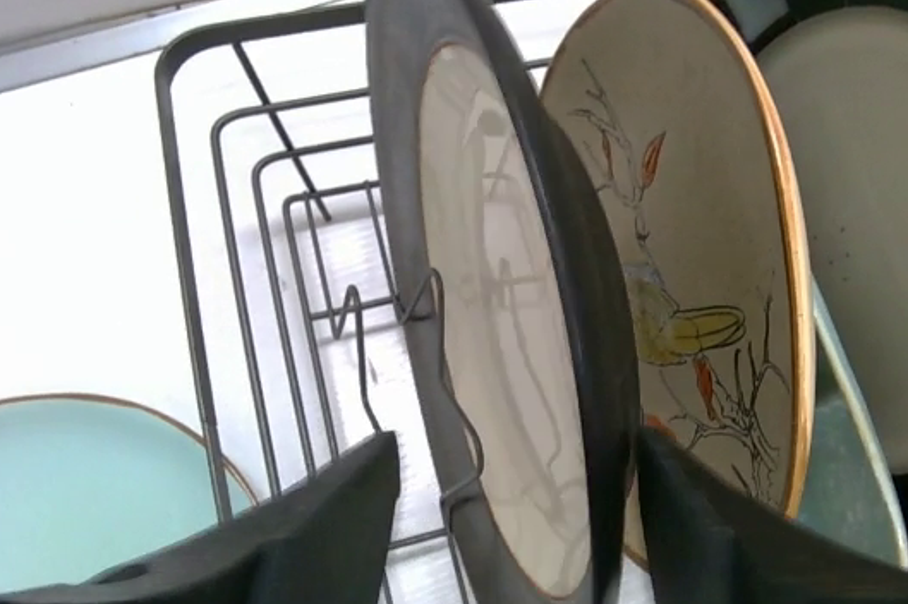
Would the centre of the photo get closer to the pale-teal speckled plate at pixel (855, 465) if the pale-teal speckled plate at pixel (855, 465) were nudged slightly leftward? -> Yes.
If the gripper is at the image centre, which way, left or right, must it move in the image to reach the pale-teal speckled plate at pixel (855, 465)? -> Right.
